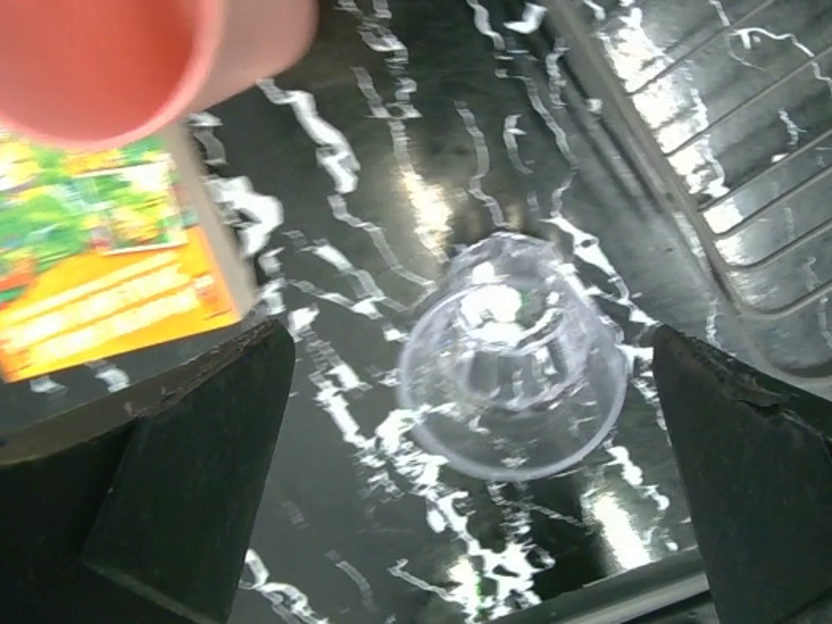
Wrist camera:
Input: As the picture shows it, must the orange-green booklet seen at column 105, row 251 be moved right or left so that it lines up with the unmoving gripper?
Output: right
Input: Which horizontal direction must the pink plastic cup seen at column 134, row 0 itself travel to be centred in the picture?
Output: right
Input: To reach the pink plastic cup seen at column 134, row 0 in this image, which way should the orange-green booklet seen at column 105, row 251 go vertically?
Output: up
